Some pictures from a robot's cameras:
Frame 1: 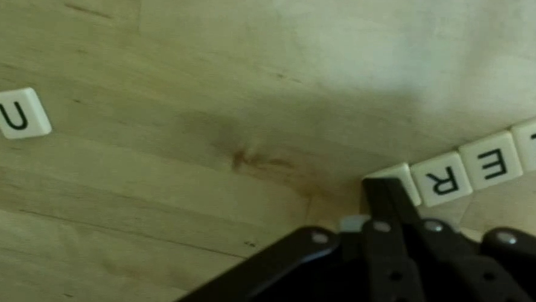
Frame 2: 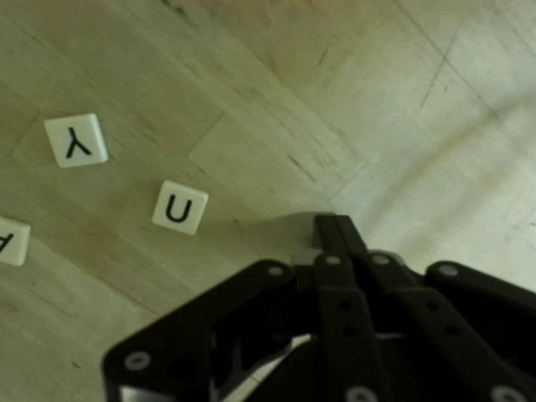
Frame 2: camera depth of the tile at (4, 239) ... 16.5 cm.
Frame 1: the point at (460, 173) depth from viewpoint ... 16.3 cm.
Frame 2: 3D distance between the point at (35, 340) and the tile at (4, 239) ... 5.4 cm.
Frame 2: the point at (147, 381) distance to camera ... 8.0 cm.
